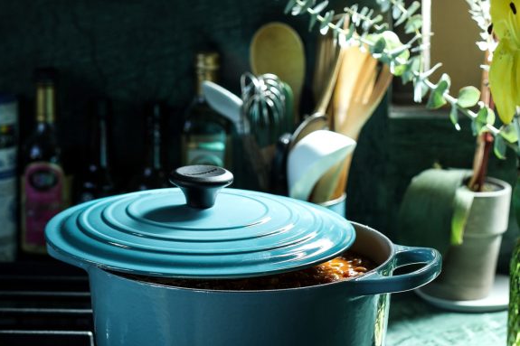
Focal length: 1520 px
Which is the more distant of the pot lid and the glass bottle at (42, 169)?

the glass bottle

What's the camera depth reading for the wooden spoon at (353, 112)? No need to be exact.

6 ft

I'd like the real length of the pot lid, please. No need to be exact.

1 ft

